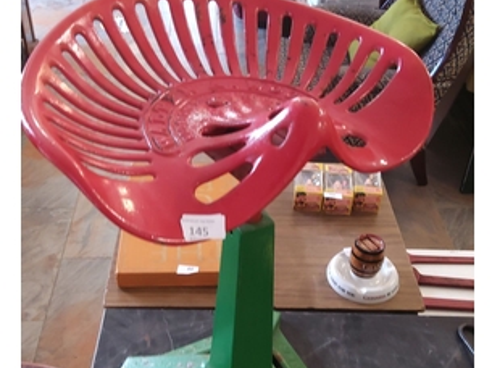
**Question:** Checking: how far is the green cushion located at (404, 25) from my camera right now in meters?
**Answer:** 3.08 meters

